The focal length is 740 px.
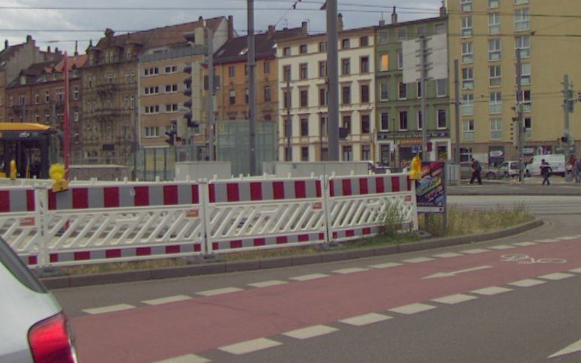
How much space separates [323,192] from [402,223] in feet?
5.96

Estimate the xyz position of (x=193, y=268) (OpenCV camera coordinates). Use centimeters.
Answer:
(-122, 105, 924)

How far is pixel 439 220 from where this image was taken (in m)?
13.1

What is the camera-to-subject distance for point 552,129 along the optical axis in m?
76.9

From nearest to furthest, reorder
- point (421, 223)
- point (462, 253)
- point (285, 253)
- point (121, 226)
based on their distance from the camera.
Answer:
point (285, 253) < point (462, 253) < point (421, 223) < point (121, 226)

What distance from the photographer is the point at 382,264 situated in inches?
389

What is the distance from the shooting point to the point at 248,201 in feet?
34.8

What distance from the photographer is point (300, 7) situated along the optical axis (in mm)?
20245

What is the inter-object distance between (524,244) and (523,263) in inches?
80.1

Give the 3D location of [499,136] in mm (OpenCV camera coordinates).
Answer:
(21722, -4537, 79953)

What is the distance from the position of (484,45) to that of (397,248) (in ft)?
241

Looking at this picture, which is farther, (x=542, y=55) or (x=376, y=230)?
(x=542, y=55)

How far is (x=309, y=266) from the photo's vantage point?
386 inches

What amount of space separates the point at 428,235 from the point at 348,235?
69.6 inches

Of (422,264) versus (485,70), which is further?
(485,70)

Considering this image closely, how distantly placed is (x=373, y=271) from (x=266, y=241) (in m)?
1.72

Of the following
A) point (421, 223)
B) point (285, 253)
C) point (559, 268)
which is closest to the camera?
point (559, 268)

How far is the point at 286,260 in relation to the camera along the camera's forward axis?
1002cm

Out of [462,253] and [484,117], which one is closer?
[462,253]

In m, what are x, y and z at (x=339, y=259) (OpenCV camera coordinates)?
(0.67, 1.03, 10.38)

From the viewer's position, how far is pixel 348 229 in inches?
450

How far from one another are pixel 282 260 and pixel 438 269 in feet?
6.55

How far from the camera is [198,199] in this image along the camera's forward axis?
31.9 feet
